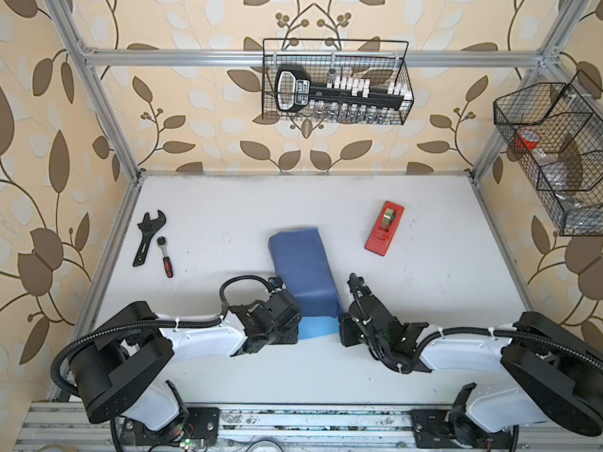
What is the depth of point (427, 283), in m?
0.968
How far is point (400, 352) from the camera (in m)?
0.648
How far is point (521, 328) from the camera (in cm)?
49.7
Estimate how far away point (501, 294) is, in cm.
94.9
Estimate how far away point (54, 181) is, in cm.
84.8
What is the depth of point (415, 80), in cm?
99.0
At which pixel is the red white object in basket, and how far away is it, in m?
(525, 141), 0.815 m
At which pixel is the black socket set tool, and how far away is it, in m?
(339, 99), 0.868 m
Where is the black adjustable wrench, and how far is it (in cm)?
(147, 227), 107.3 cm
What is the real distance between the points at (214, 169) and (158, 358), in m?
0.875
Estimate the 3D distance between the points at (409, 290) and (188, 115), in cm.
80.7
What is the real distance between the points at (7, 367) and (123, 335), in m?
0.451
